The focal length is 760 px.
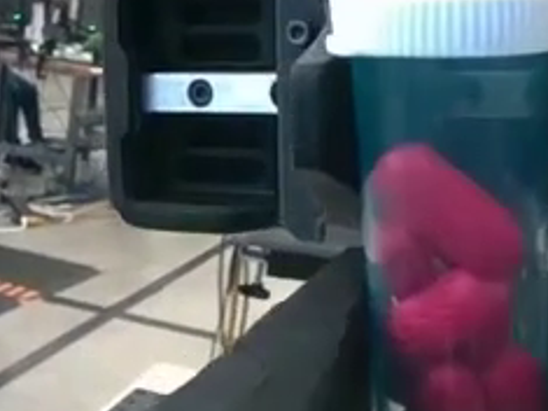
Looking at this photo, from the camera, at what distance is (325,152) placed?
0.087 meters

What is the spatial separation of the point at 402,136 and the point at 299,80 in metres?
0.014

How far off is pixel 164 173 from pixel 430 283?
0.366 feet

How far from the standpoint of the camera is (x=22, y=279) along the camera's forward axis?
11.920ft

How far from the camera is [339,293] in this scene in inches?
3.55

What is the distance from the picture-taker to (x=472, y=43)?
7.4cm

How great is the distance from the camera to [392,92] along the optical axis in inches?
3.15

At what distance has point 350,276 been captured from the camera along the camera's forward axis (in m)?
0.095

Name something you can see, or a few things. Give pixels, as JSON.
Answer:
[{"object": "clear medicine bottle", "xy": [451, 283]}]

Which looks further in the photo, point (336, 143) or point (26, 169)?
point (26, 169)

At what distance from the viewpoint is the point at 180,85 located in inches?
7.04

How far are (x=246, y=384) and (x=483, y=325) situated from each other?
0.094 feet

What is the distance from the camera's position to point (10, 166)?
15.022 feet

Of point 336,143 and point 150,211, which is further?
point 150,211

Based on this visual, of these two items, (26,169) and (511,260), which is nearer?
(511,260)

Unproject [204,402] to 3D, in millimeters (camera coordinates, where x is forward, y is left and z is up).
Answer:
(67, 6, -17)

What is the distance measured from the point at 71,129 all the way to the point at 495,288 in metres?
4.761

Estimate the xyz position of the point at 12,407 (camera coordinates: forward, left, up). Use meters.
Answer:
(2.617, 0.821, -0.641)
